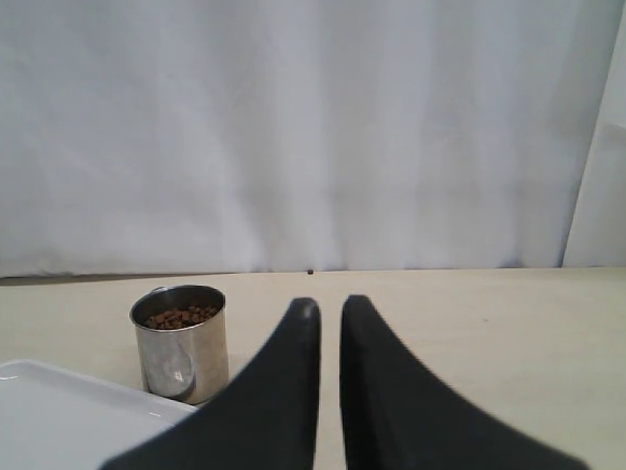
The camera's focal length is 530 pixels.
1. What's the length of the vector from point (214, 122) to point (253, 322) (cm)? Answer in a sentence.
The 3D distance between point (214, 122) and point (253, 322) comes to 25.4 cm.
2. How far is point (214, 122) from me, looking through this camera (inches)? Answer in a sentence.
The camera sees point (214, 122) at a depth of 26.1 in.
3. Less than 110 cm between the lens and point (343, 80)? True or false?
True.
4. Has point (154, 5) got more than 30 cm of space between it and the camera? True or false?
True.
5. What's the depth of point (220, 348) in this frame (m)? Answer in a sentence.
Point (220, 348) has a depth from the camera of 0.475 m.
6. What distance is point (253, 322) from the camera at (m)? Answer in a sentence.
Point (253, 322) appears at a camera distance of 0.601 m.
